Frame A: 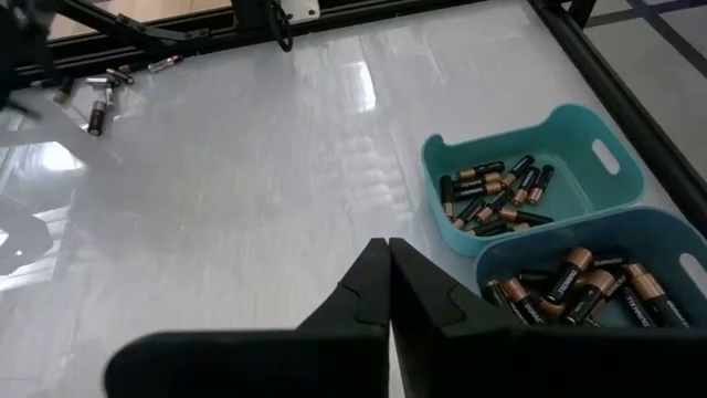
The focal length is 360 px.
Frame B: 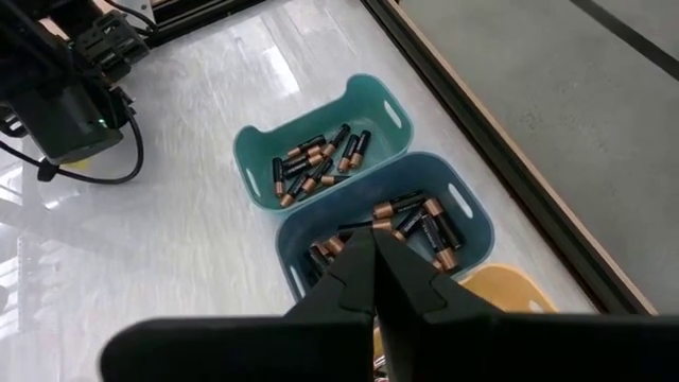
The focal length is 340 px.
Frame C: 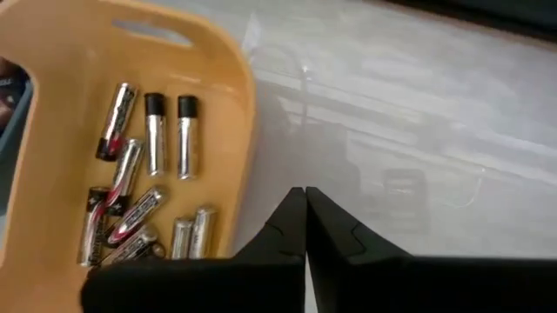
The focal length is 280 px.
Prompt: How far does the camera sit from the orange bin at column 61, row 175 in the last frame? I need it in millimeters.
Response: 140 mm

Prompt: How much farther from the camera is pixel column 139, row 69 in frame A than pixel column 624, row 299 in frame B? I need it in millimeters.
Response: 230 mm

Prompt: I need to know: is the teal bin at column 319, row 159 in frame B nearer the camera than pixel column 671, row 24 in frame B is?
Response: yes

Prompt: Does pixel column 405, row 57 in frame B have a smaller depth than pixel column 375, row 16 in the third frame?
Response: no

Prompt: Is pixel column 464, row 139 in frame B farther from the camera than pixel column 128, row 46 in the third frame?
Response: yes

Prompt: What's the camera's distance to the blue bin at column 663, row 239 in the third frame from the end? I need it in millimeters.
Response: 253 mm

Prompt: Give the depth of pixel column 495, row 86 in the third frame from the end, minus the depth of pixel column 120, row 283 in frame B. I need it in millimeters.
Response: 60 mm

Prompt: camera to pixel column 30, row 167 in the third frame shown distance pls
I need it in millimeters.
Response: 127 mm

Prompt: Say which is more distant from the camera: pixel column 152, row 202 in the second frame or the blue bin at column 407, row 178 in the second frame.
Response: pixel column 152, row 202 in the second frame

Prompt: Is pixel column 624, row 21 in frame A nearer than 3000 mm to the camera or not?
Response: yes

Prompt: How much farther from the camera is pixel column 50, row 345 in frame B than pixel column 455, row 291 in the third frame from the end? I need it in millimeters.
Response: 254 mm

